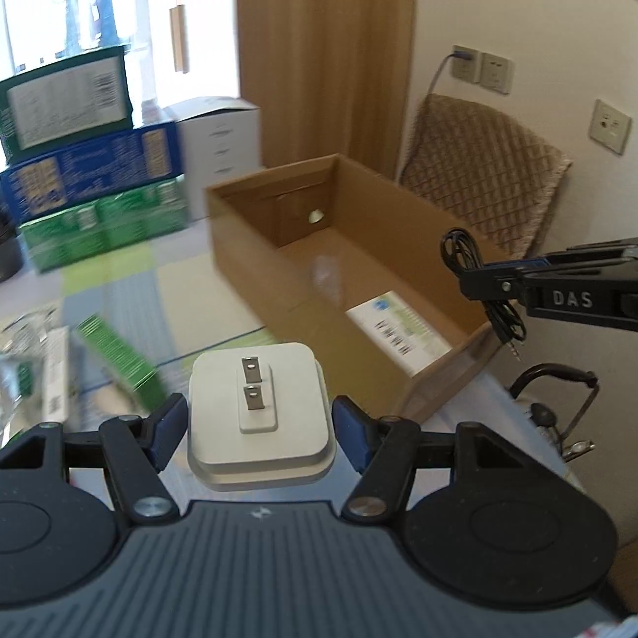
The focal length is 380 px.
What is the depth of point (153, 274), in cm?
52.1
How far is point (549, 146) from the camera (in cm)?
53.0
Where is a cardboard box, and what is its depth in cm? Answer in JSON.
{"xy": [280, 220], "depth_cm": 52.6}
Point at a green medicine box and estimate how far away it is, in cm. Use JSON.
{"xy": [70, 100], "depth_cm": 37.7}
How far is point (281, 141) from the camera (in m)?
0.828
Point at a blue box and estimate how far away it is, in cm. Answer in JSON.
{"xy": [70, 175], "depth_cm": 45.4}
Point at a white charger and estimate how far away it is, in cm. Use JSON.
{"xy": [261, 428], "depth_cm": 12.5}
